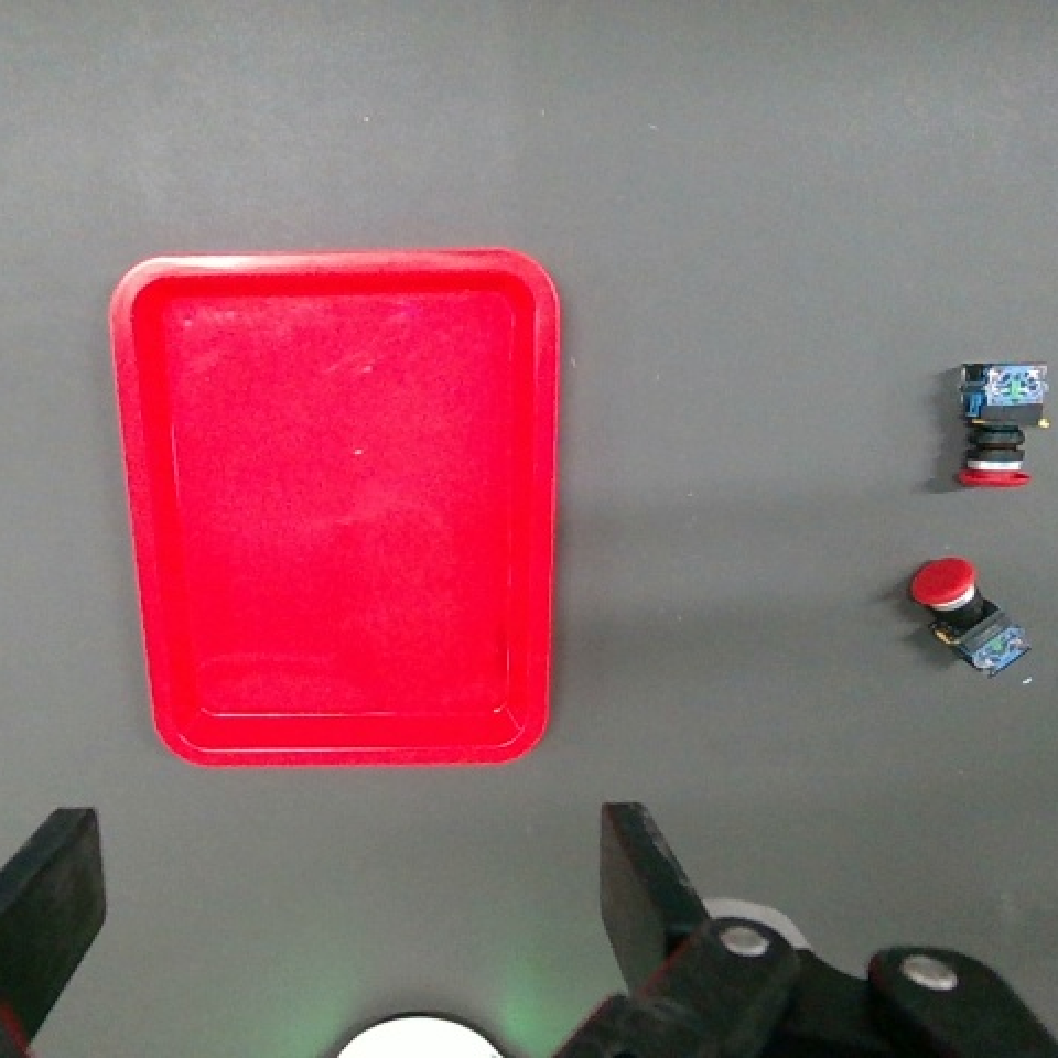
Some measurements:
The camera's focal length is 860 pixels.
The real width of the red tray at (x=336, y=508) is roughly 10.6 inches.
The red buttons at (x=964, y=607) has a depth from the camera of 21.7 inches.
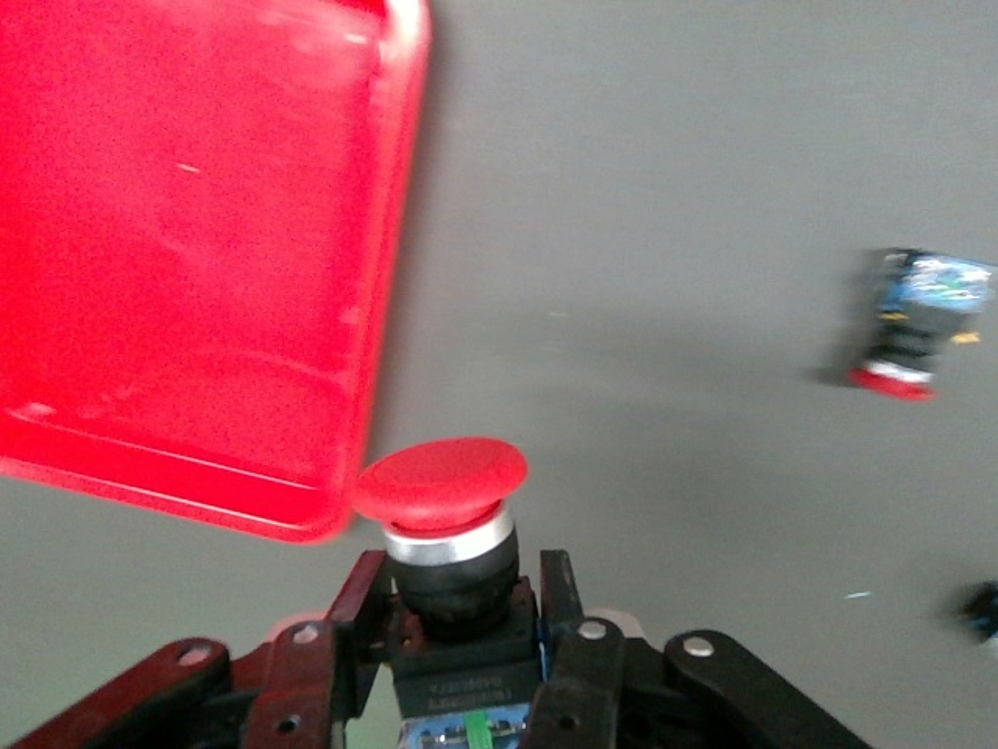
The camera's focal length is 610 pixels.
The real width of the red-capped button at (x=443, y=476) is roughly 1.5 inches.
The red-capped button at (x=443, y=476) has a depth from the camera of 5.0 inches.
